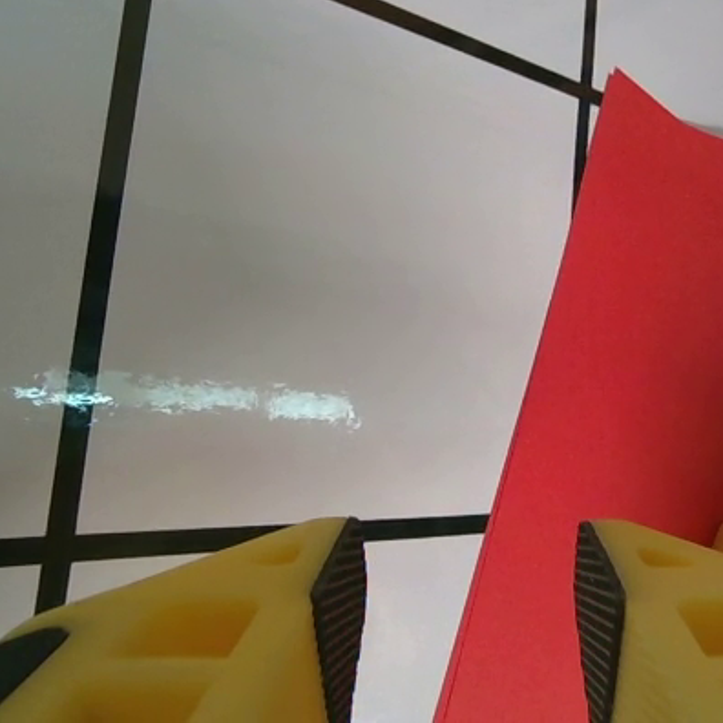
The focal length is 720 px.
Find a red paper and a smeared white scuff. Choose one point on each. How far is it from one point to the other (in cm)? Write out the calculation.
Red paper: at (669, 404), depth ≈ 18.6 cm
Smeared white scuff: at (112, 393), depth ≈ 11.1 cm
Gap across the image ≈ 10.8 cm
Depth gap = 18.6 − 11.1 = 7.5 cm
Total distance = √(gap across the image² + depth gap²) = √(10.8² + 7.5²) = 13.1 cm
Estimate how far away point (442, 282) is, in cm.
14.7
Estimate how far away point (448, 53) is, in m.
0.151
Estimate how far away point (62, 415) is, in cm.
10.7
